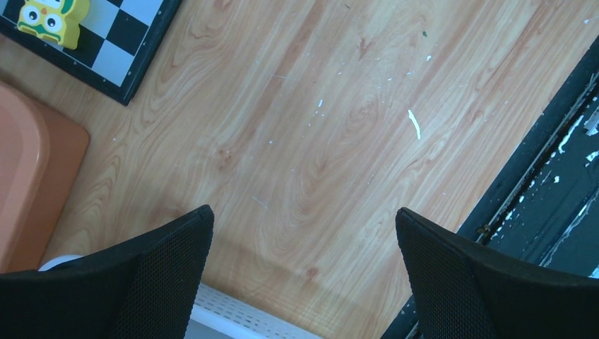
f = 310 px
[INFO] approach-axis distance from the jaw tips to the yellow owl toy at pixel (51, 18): 22.3 centimeters.
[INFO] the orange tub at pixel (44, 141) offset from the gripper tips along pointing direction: 9.5 centimeters.
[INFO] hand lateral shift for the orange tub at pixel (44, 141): 21.8 centimeters to the left.
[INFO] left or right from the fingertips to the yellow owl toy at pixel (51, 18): Left.
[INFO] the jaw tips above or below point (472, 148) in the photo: Below.
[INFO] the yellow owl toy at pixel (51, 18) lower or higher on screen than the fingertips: Higher.
